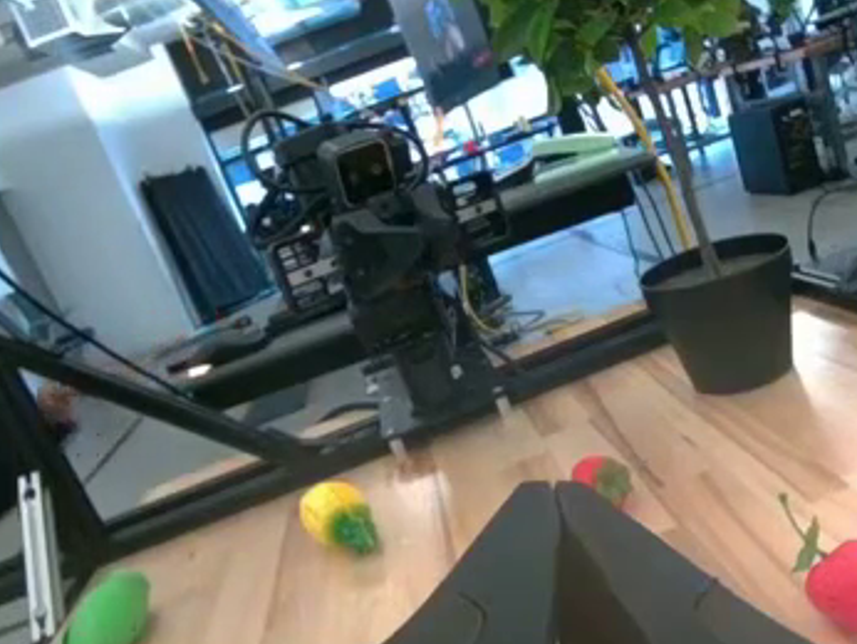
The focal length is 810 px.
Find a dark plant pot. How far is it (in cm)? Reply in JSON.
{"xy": [722, 313], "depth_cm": 59.1}
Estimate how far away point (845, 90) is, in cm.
503.1
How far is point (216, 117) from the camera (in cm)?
562.1
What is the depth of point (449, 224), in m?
0.570
